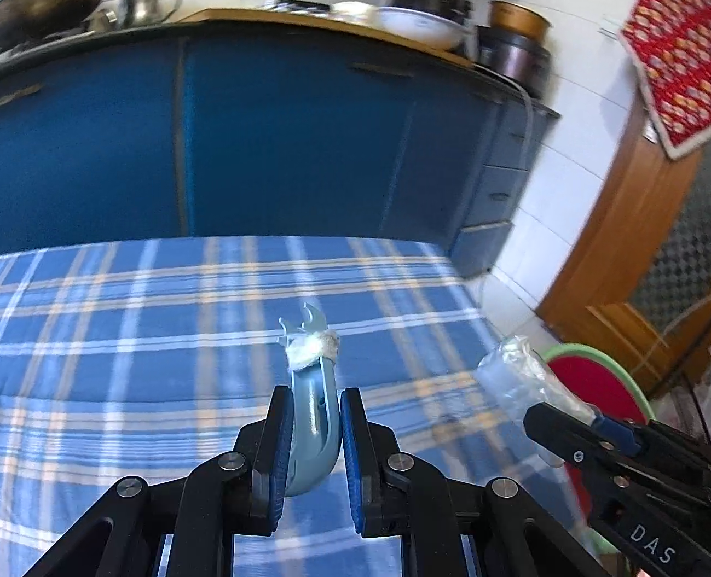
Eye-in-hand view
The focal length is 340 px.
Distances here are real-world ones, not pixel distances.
Between the spot at (389, 455) and the spot at (109, 293), what's the distance? No need to be exact.
=> 280 mm.
How far into the scene is the spot at (579, 394), counting from the camera? No need to be exact.
=> 359 mm.
closest to cam between the spot at (149, 272) and the spot at (371, 572)?
=> The spot at (371, 572).
distance from camera to the spot at (389, 455)? No need to be exact.
=> 80 mm.
Estimate, in the real 3D scene, the distance from the spot at (490, 233) to the spot at (149, 272). No need to be exact.
=> 1202 mm.
what depth is the spot at (155, 294) at
No need to be exact.
=> 252 mm.
Can you tell how far the spot at (490, 233) is from the camera? No need to be exact.
=> 1221 mm.
